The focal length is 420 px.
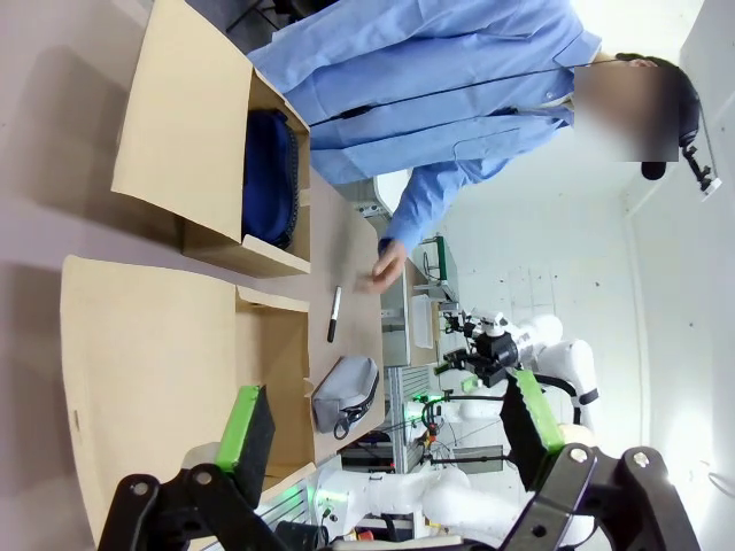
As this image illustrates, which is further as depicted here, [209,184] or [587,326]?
[587,326]

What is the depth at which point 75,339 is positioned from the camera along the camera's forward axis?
0.231m

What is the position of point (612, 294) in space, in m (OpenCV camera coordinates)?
(2.337, 0.122, 3.500)

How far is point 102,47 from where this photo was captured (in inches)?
12.59

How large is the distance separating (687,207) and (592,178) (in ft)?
3.628

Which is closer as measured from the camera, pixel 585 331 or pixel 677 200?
pixel 677 200

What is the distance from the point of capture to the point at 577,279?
3634mm

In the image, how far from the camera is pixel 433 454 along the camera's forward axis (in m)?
2.642

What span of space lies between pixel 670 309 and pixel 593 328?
812 millimetres

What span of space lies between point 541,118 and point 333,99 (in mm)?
425

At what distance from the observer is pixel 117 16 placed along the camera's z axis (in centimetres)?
33.2

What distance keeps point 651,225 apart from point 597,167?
73.5cm

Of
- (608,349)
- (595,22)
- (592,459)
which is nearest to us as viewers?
(592,459)

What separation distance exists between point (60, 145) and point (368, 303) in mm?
911

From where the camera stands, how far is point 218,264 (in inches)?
19.92

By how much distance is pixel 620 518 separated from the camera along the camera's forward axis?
0.084 metres

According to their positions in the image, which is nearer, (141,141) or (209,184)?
(141,141)

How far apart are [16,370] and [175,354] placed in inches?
5.57

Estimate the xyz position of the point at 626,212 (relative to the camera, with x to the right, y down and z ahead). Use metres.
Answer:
(2.583, -0.685, 3.562)

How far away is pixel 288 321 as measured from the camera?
601 millimetres

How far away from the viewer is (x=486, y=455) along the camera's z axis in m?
2.688

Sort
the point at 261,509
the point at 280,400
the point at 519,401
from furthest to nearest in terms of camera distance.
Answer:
the point at 261,509 > the point at 280,400 > the point at 519,401

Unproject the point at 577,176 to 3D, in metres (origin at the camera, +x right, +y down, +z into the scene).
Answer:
(1.974, -0.993, 3.500)
